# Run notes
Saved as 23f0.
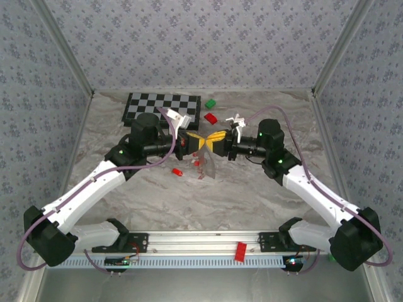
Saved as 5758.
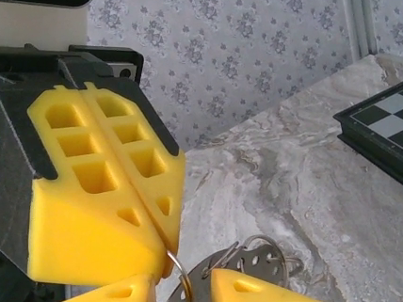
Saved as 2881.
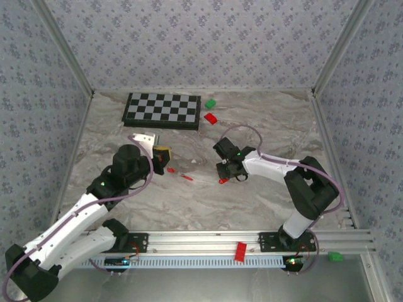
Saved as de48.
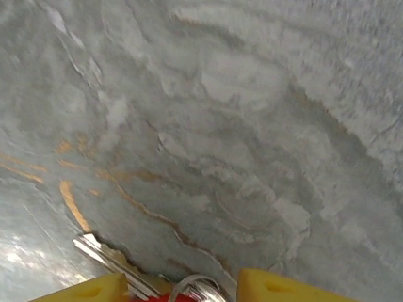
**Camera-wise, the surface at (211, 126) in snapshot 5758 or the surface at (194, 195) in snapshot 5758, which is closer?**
The surface at (194, 195) in snapshot 5758

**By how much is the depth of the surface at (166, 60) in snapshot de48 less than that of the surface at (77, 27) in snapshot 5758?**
41 mm

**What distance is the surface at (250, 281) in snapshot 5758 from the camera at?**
About 83 mm

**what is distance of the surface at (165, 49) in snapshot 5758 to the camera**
About 701 mm

